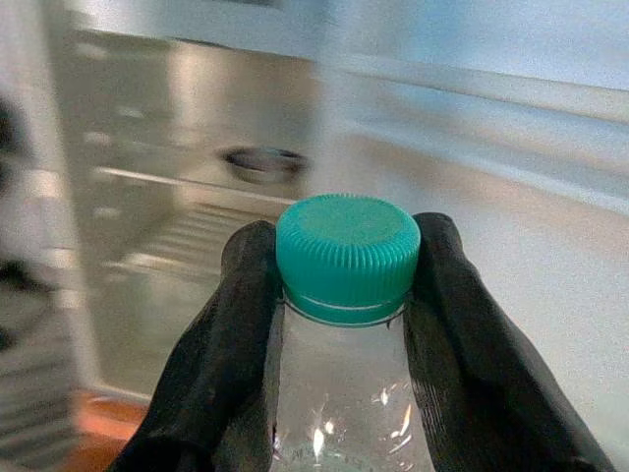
Measured across, the teal cap near (346, 255) comes to 0.027 m.
The distance between the camera and the teal cap near (346, 255) comes out to 0.072 m.
